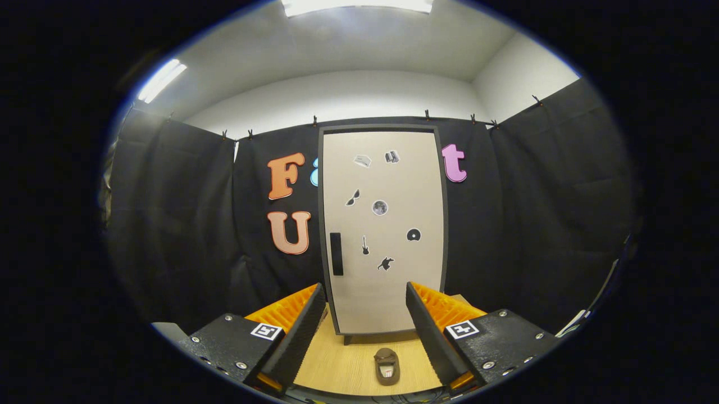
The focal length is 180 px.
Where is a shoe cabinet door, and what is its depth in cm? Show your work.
Position in the image: (383, 230)
Opposite edges: (319, 230), (448, 225)
Apparent span = √((448 − 319)² + (230 − 225)²) = 129 px
Actual span ≈ 36.9 cm
Depth = focal length × actual span ÷ apparent span = 180 × 36.9 ÷ 129 = 51.5 cm
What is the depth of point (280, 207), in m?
1.051
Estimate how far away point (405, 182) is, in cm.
50.2
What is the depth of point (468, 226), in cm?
97.5
